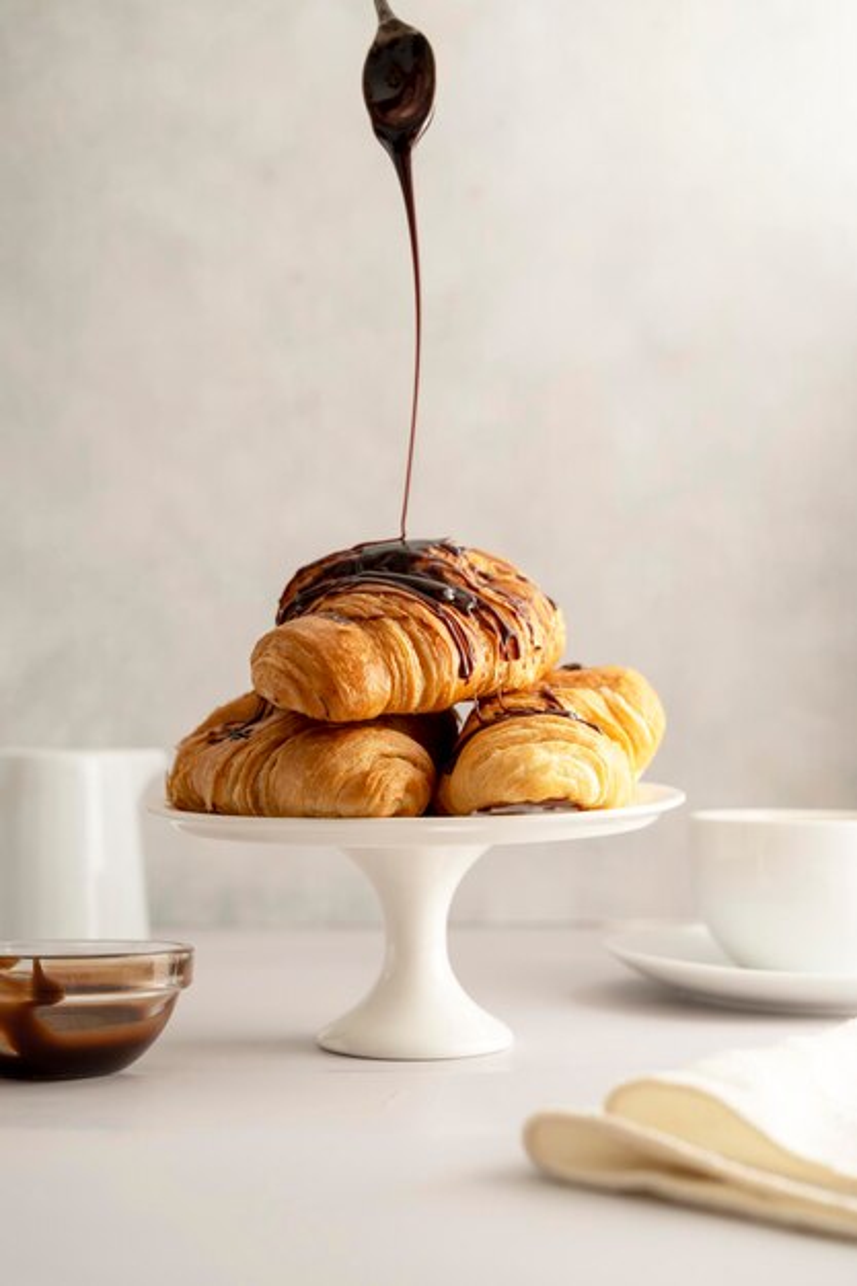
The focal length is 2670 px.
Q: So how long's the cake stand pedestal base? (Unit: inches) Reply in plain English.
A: It's about 3.5 inches long.
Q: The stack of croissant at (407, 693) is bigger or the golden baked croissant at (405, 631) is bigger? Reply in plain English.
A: The bigger one is the stack of croissant.
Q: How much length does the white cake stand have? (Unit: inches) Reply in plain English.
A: around 8.4 inches
